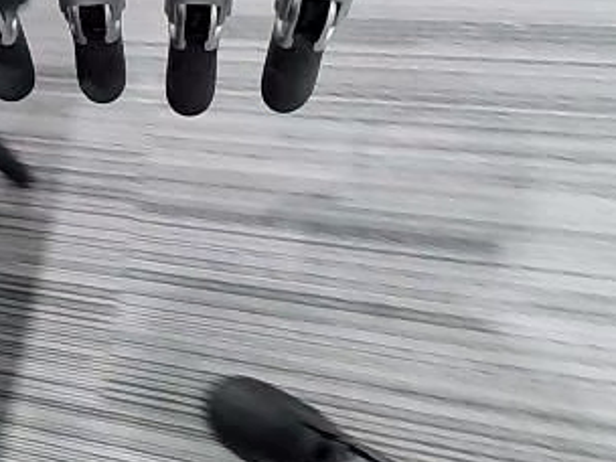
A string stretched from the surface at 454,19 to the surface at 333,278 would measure 0.270 m.
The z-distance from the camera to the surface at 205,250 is 0.581 m.
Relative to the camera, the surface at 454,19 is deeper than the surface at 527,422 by 0.106 m.
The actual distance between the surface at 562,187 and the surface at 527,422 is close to 0.195 m.
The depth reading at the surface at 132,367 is 0.549 m.
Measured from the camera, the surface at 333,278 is 0.574 m away.
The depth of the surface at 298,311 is 0.566 m.
